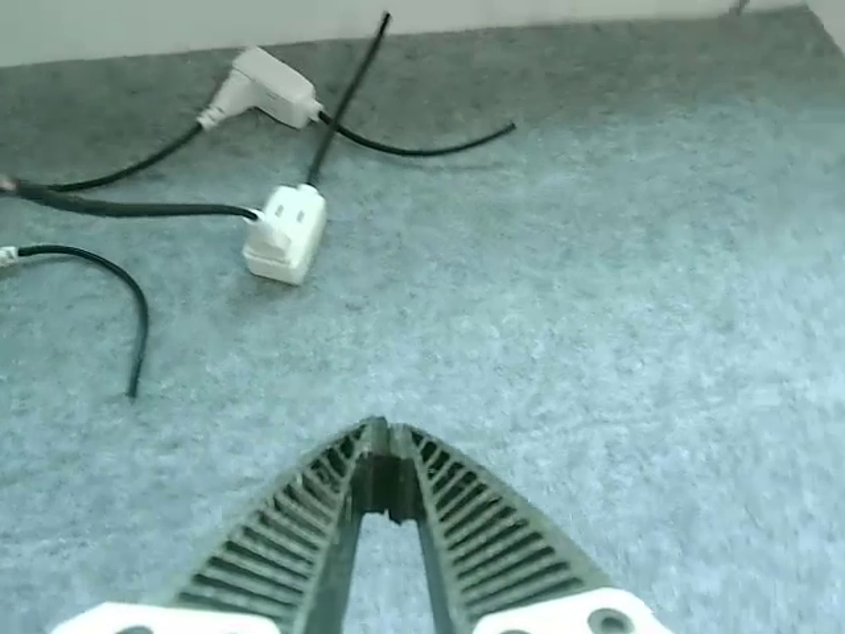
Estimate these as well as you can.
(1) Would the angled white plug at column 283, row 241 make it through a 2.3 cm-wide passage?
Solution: no
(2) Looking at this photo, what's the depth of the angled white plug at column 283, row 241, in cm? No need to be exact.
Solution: The angled white plug at column 283, row 241 sits about 30 cm away.
